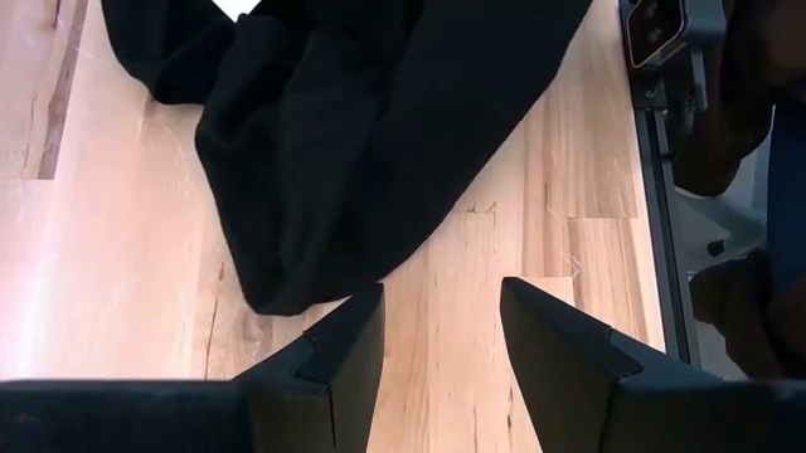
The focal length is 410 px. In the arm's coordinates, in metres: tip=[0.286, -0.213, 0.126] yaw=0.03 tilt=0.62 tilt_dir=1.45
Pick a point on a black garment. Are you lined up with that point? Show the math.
Black garment: pixel (368, 95)
Spot straight below the gripper: (401, 321)
Error right in the picture ≈ -0.022 m
Error up in the picture ≈ 0.134 m
Picture right, in the arm's axes = (cos(yaw), sin(yaw)) = (cos(0.03), sin(0.03)) = (1.000, 0.030)
Picture up, in the arm's axes = (-sin(yaw), cos(yaw)) = (-0.030, 1.000)
Move = error right · picture right + error up · picture up = -0.022 · (1.000, 0.030) + 0.134 · (-0.030, 1.000) = (-0.026, 0.133) m
New position = tip + move = (0.286, -0.213) + (-0.026, 0.133) = (0.260, -0.080) m
Distance to move = √((-0.026)² + 0.133²) = 0.136 m
Lined up (within 0.02 m)? 0.136 ≥ 0.02, so no
